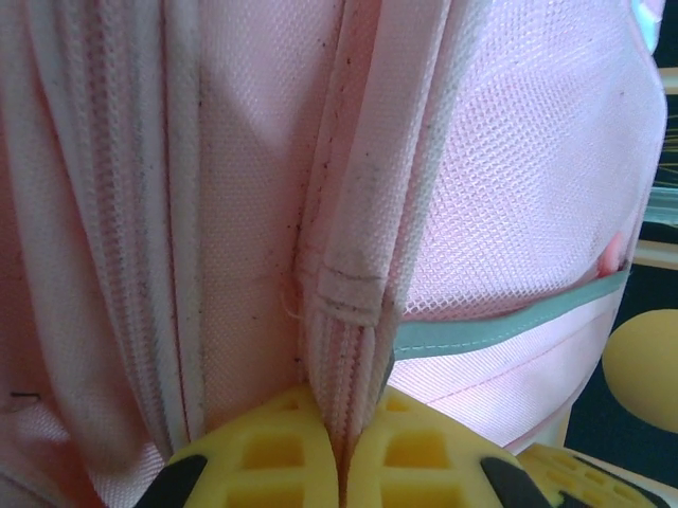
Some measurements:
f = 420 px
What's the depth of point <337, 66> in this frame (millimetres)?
Estimated at 78 millimetres.
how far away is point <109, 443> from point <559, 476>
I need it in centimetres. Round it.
About 17 centimetres, straight-line.
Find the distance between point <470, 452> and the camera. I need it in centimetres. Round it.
I'd estimate 6 centimetres.
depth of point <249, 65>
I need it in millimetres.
It's about 69 millimetres away.
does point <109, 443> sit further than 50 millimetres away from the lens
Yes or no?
Yes.
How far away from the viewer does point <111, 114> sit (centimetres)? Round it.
About 6 centimetres.
